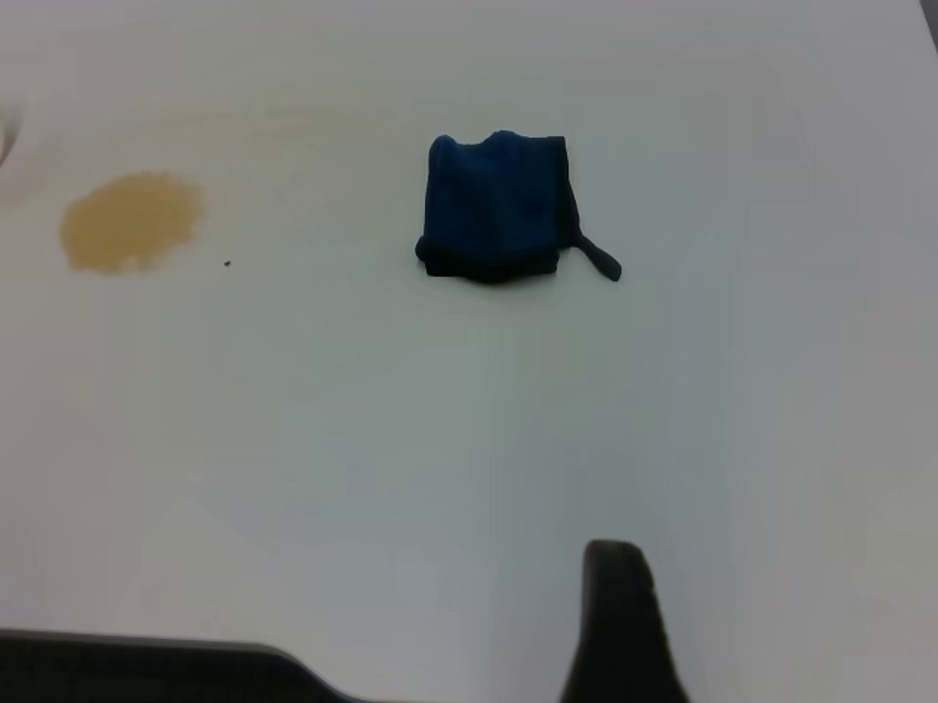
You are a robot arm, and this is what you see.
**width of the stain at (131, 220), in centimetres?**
Around 9.7 cm.

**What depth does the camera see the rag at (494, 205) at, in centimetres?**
Around 58.5 cm.

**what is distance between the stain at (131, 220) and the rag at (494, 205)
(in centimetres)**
Around 25.0 cm.

